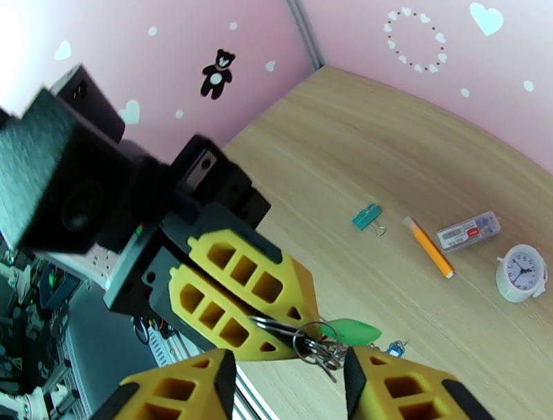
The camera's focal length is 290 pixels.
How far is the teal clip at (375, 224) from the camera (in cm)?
51.8
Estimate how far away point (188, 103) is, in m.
0.729
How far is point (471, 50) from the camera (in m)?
0.408
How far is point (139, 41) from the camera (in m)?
0.543
